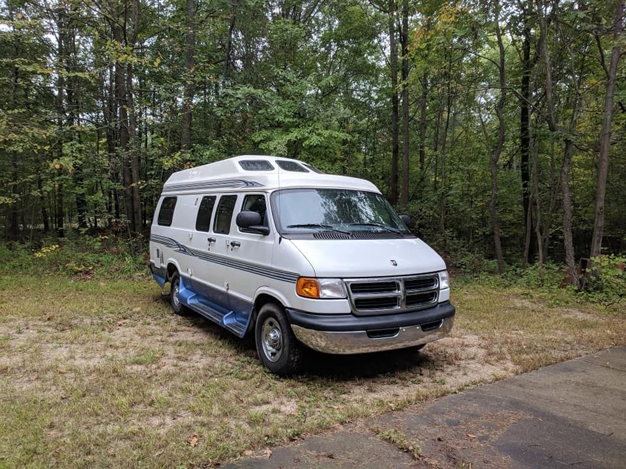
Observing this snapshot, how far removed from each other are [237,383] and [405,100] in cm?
1337

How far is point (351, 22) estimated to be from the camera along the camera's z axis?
52.7ft

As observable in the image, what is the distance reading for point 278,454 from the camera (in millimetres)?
2926

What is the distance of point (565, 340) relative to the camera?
5.76 meters

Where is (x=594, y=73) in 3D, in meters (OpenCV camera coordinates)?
(8.20, -4.68, 11.98)

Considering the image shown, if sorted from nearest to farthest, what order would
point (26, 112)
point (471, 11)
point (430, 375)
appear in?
1. point (430, 375)
2. point (471, 11)
3. point (26, 112)

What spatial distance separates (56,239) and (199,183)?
10279 mm

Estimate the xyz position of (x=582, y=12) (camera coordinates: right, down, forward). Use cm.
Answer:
(522, -431, 796)

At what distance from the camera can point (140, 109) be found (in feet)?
40.8

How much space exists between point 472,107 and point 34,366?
15.7 metres

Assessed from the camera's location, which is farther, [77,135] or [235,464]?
[77,135]

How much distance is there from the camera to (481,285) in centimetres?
1070

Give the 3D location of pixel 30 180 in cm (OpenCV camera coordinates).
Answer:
(-891, -172, 1300)

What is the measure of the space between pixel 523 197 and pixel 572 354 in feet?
38.7

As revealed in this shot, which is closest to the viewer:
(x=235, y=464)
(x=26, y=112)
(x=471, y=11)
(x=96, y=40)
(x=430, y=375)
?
(x=235, y=464)

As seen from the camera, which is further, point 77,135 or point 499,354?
point 77,135

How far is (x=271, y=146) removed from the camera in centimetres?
1113

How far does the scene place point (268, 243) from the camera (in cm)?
462

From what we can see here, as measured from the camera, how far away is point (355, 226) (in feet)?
16.1

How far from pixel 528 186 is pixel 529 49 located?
4467 millimetres

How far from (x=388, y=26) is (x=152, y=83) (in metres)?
8.91

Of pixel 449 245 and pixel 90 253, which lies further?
pixel 449 245

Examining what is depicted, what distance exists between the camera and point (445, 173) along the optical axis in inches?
669
